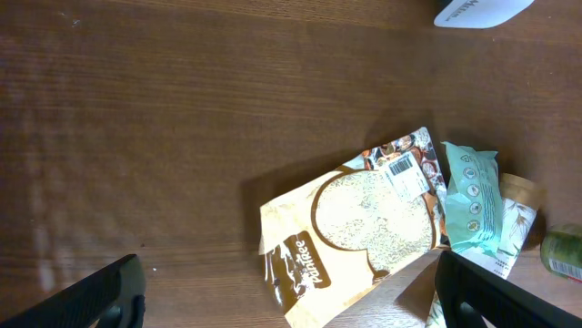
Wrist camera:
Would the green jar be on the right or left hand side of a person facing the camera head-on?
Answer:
left
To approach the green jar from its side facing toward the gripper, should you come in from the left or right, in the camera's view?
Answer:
left
